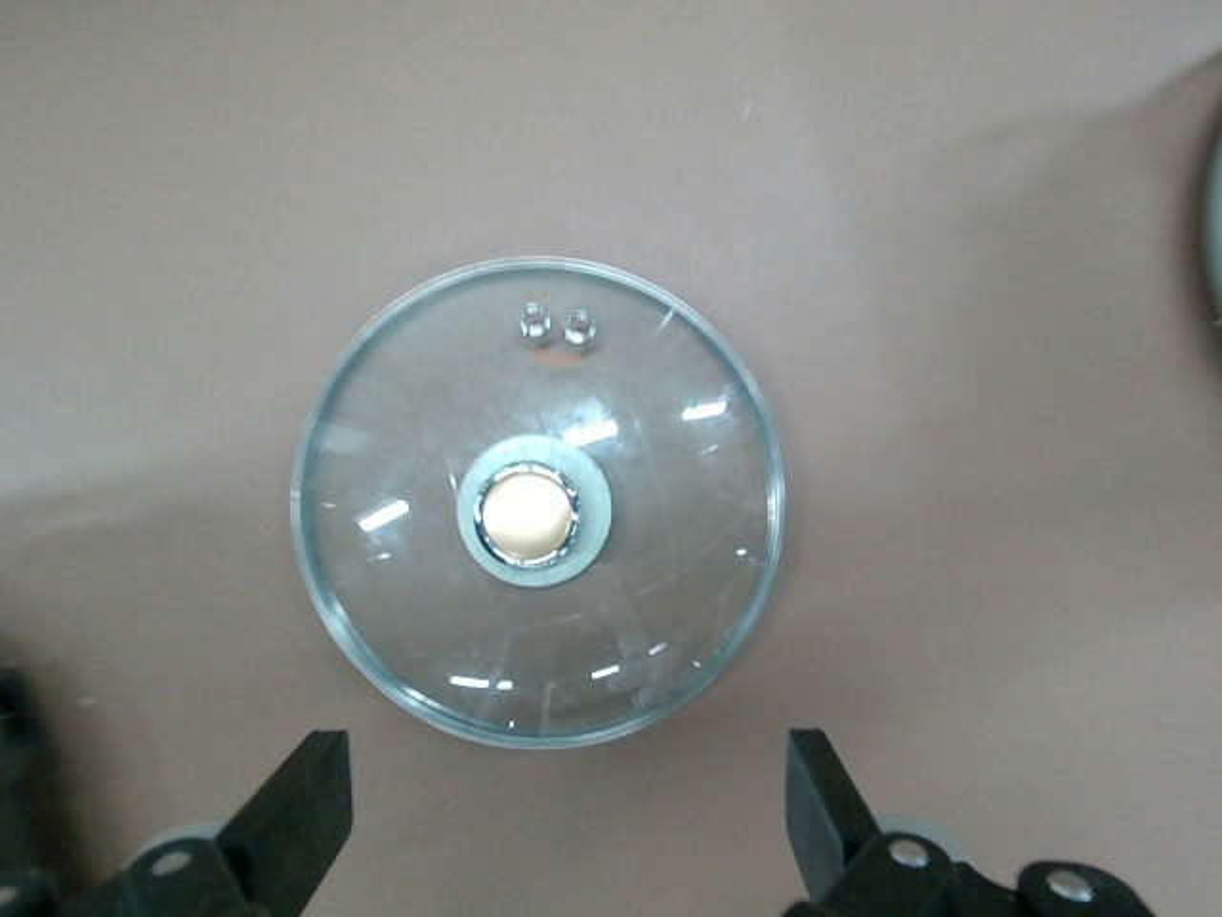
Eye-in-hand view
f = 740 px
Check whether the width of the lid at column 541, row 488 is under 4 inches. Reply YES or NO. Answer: NO.
